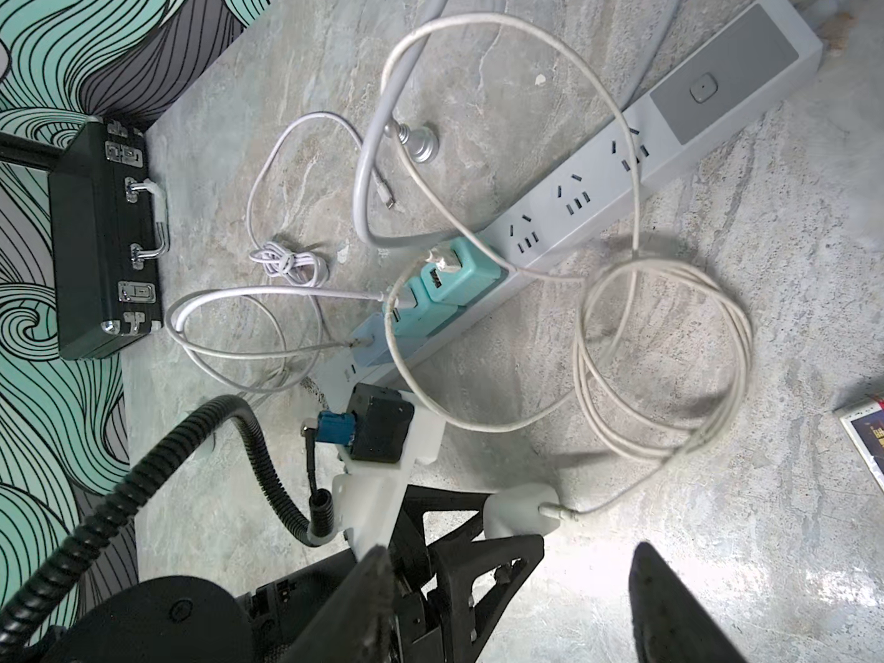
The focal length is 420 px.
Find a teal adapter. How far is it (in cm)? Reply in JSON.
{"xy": [459, 286], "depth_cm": 28.0}
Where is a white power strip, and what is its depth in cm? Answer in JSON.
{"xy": [758, 60], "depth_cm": 23.0}
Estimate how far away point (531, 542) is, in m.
0.266
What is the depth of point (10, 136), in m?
0.614
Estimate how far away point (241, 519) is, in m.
0.507
